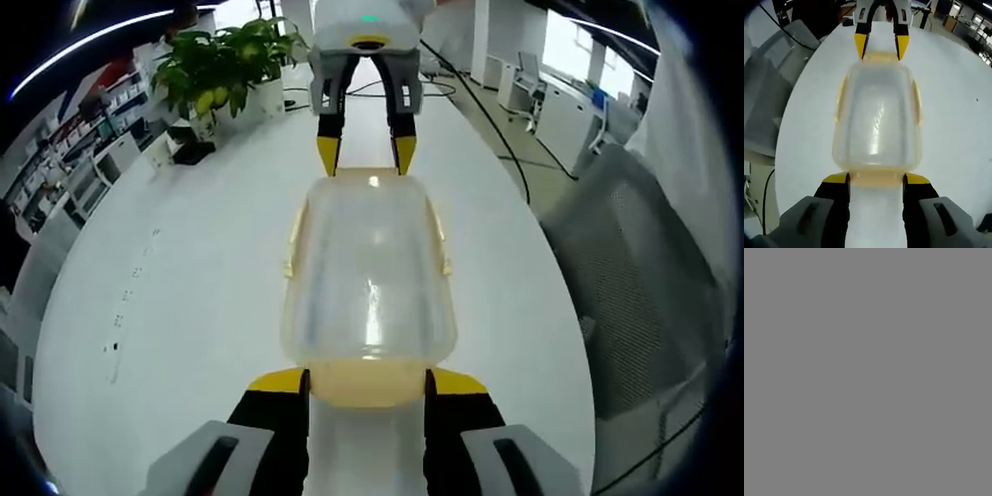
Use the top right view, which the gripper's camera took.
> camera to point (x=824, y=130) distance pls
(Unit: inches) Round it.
8 inches.
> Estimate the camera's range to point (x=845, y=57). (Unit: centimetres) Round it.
28 centimetres.
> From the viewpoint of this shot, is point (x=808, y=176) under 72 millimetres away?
No.
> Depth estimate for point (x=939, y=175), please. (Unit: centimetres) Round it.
17 centimetres.
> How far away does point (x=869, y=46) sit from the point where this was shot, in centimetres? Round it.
30 centimetres.
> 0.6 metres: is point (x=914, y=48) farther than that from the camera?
No.
